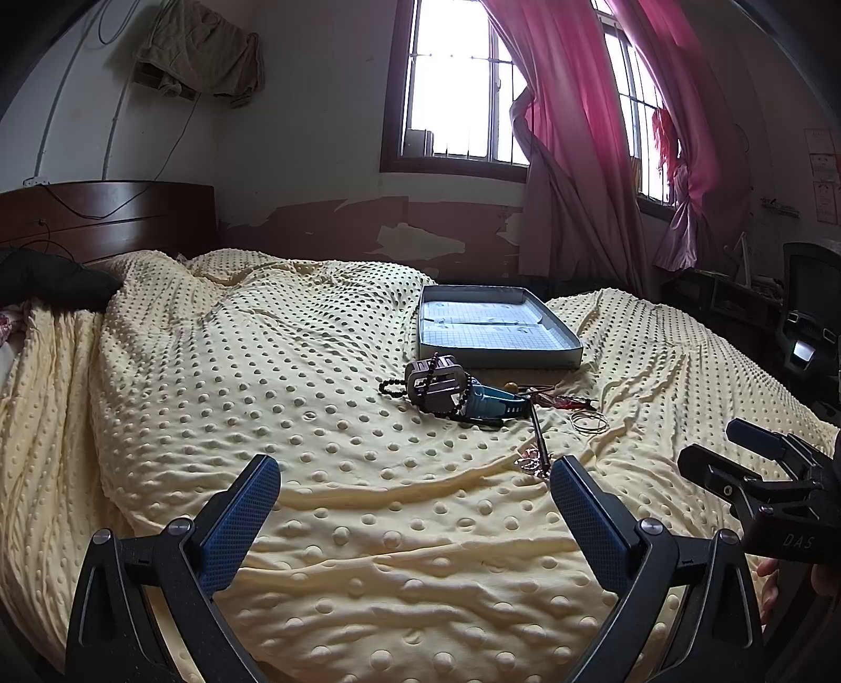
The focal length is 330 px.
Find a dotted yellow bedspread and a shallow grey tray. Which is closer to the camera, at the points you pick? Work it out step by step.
Dotted yellow bedspread: pixel (407, 556), depth ≈ 16.0 cm
Shallow grey tray: pixel (486, 326), depth ≈ 58.6 cm
Depths: 16.0 < 58.6
Closer: dotted yellow bedspread
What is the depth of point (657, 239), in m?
1.184
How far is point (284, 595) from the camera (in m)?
0.132
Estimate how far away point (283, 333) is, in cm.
44.0
